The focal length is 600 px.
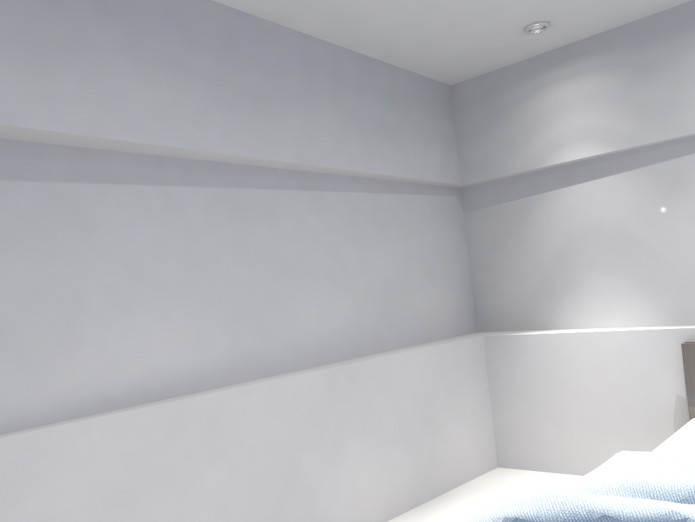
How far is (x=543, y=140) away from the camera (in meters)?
4.03

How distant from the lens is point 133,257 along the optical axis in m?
2.62

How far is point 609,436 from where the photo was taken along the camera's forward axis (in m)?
3.69

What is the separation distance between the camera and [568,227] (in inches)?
158

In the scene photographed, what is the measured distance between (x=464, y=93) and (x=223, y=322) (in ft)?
8.50

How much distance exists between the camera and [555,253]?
4.09 meters

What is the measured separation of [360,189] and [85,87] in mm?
1782

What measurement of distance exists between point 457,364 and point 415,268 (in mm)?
690

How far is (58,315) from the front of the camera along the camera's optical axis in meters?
2.37

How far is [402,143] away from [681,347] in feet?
6.71

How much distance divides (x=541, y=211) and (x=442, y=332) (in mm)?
1078

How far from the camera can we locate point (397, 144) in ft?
12.8

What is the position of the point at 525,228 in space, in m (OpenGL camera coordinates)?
(1.25, 0.23, -4.24)

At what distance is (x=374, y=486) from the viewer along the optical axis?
10.9 feet

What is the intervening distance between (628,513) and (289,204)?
7.18ft

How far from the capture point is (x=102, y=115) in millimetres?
2420

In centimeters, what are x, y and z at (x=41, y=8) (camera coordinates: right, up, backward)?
(-116, 96, -228)

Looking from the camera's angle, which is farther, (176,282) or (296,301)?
(296,301)

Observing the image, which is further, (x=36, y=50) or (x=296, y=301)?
(x=296, y=301)

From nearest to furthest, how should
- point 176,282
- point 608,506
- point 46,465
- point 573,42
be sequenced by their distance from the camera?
point 608,506
point 46,465
point 176,282
point 573,42

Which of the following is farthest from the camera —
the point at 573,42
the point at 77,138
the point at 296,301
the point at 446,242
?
the point at 446,242

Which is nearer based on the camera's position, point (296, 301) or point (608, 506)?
point (608, 506)

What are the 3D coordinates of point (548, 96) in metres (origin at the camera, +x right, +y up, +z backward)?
(1.34, 1.09, -4.00)
